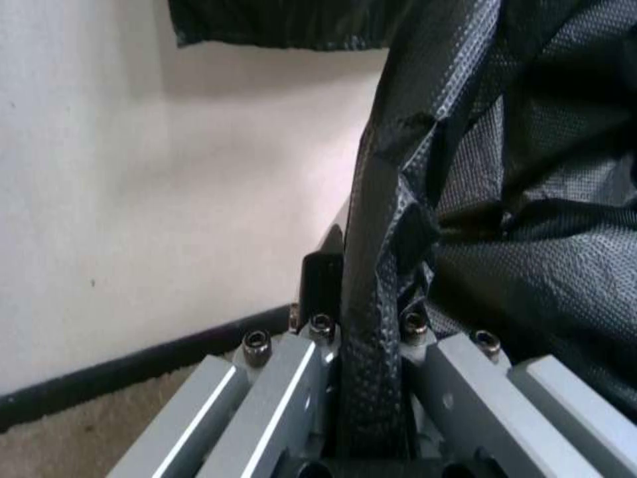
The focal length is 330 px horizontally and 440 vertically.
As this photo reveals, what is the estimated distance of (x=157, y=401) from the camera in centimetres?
45.4

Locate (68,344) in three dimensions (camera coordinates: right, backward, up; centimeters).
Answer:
(-28.1, -35.9, -8.8)

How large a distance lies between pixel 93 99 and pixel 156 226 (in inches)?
4.42

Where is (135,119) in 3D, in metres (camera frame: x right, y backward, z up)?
(-0.151, -0.264, 0.074)

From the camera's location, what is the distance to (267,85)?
30.5 cm

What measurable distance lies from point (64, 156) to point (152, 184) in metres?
0.07

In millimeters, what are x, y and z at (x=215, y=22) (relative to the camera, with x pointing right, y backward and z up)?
(-62, -193, 98)

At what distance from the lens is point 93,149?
262 millimetres

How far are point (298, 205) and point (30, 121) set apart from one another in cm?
26.0

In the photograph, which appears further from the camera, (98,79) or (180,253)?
(180,253)

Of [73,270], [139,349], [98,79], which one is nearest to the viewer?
[98,79]

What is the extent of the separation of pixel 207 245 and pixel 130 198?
96 millimetres

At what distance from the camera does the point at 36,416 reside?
39.2 cm

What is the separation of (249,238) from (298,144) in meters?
0.11

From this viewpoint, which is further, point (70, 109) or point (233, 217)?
point (233, 217)

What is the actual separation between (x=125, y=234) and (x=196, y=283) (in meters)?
0.10

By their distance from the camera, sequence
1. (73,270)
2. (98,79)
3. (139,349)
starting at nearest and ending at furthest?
(98,79), (73,270), (139,349)

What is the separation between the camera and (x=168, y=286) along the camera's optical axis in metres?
0.38

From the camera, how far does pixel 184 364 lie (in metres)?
0.48

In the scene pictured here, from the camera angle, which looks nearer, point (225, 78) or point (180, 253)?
point (225, 78)

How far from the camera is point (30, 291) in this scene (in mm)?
303

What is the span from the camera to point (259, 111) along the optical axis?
1.035 feet

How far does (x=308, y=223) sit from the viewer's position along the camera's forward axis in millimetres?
444
